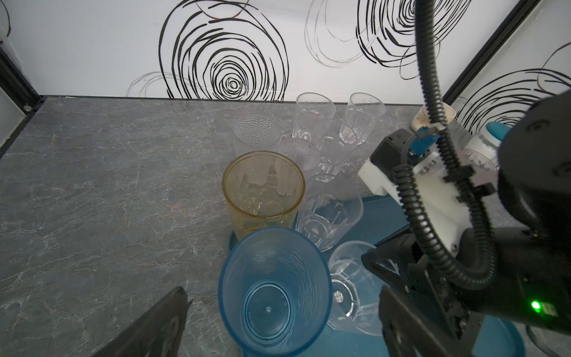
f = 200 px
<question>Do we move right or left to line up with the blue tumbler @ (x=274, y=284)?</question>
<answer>It's left for the blue tumbler @ (x=274, y=284).</answer>
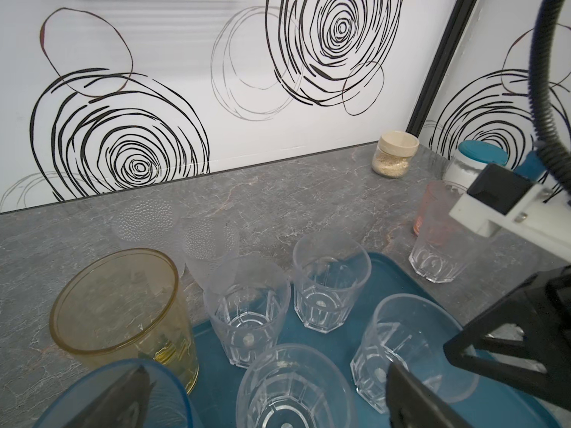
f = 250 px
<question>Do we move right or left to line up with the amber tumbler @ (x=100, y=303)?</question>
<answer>It's left for the amber tumbler @ (x=100, y=303).</answer>
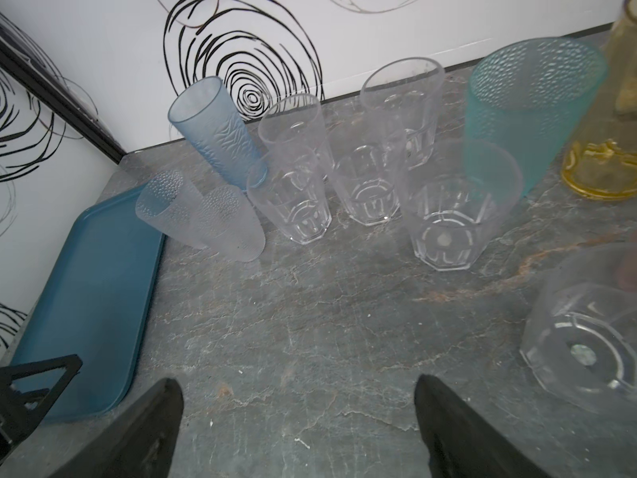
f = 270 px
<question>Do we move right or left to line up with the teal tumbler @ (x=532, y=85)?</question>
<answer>It's right for the teal tumbler @ (x=532, y=85).</answer>
